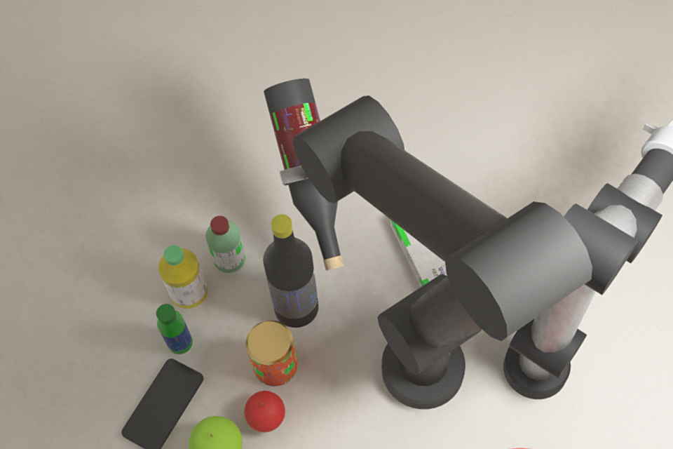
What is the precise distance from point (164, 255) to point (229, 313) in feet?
0.573

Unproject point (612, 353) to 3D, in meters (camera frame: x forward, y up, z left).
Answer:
(1.567, -0.211, -0.452)

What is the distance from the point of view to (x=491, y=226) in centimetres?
100.2

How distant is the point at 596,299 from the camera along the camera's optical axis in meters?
1.612

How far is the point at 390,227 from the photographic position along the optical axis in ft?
5.543

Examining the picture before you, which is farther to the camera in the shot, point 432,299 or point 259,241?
point 259,241

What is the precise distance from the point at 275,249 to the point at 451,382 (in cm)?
36.1

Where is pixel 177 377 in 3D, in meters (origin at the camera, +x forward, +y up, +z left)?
(1.564, -0.250, 0.261)

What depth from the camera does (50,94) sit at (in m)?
1.852

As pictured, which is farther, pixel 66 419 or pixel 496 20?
pixel 496 20

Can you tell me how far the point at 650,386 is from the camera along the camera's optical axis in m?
1.538

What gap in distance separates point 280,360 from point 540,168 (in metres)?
0.613

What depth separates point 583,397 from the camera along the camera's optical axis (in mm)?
1533

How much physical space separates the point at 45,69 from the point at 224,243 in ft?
1.957

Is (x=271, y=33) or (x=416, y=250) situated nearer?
(x=416, y=250)

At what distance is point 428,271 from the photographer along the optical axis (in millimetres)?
1606

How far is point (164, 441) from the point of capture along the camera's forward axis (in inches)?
59.66

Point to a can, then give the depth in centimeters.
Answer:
[272,353], 147.0 centimeters
